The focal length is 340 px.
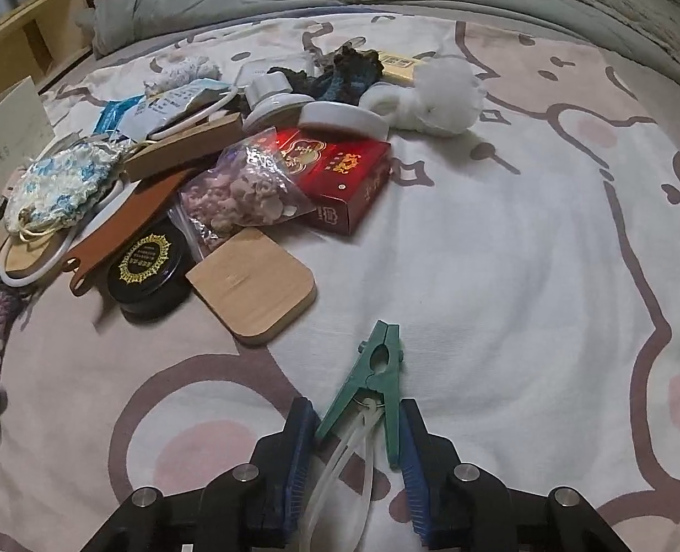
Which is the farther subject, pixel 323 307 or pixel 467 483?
pixel 323 307

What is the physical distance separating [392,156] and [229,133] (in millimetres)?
96

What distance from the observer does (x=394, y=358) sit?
0.124 m

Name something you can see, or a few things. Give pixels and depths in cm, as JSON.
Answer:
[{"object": "wooden board", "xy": [253, 285], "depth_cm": 14.3}, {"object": "red box", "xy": [341, 175], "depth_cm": 15.7}, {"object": "green clothes peg", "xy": [380, 373], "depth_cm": 12.0}, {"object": "black round tin", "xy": [151, 269], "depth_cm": 14.4}]

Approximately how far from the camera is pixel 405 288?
14.4 cm

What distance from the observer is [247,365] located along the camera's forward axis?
0.129 meters

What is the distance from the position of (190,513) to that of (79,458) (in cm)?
10.2

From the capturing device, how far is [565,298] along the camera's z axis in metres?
0.134

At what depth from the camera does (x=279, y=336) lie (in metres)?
0.135

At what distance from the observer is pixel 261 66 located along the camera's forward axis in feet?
0.945

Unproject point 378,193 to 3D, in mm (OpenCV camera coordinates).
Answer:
(20, -44, 177)

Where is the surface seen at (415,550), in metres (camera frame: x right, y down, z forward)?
(0.024, 0.089, 0.084)

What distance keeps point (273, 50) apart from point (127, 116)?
17.4 cm

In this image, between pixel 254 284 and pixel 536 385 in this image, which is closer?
pixel 536 385

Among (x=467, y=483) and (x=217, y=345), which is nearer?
(x=467, y=483)

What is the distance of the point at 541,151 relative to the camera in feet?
0.649

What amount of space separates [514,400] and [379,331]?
0.060 meters

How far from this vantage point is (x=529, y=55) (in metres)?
0.304
